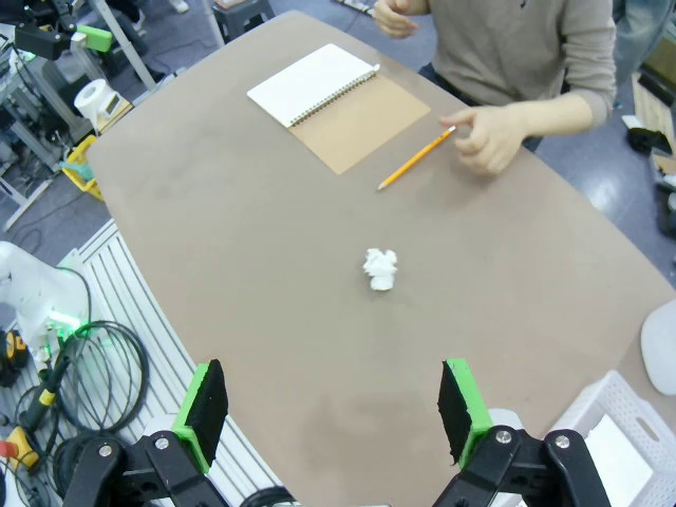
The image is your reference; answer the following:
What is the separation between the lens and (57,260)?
5.433ft

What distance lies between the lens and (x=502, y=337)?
0.453m

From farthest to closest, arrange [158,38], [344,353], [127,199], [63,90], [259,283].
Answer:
[158,38], [63,90], [127,199], [259,283], [344,353]

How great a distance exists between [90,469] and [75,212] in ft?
7.237

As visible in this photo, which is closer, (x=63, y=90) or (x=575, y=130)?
(x=575, y=130)

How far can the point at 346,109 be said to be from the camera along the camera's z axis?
631 millimetres

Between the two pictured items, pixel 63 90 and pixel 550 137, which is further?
pixel 63 90

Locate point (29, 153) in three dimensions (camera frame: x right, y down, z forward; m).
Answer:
(-2.236, -0.786, 2.040)

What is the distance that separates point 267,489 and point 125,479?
0.561m

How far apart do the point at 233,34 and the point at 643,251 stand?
7.669 feet

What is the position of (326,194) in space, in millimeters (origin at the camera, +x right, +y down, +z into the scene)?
(-18, -100, 565)

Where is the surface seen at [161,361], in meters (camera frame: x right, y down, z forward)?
(-0.329, 0.183, 0.644)

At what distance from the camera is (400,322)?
47.8cm

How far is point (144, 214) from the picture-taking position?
0.597m

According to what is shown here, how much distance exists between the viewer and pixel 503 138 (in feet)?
1.570

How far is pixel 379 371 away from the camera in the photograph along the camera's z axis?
0.457m

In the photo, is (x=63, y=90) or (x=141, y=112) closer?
(x=141, y=112)

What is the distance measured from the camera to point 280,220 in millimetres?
558

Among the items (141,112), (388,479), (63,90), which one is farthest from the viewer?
(63,90)

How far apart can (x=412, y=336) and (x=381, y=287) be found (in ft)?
0.241

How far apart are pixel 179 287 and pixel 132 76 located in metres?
2.507

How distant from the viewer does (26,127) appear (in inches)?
66.42

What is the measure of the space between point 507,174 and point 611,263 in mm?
211
